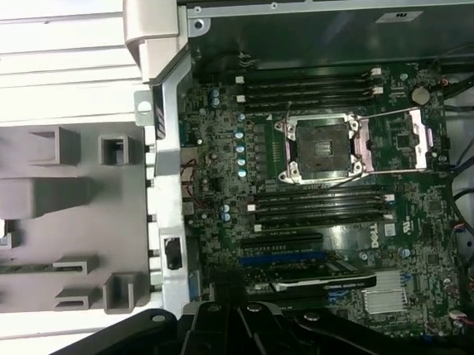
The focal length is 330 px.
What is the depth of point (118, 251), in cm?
36.6
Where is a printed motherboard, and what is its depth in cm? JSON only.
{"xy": [316, 180], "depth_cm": 35.9}
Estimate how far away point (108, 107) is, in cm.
37.7
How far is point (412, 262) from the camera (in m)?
0.359
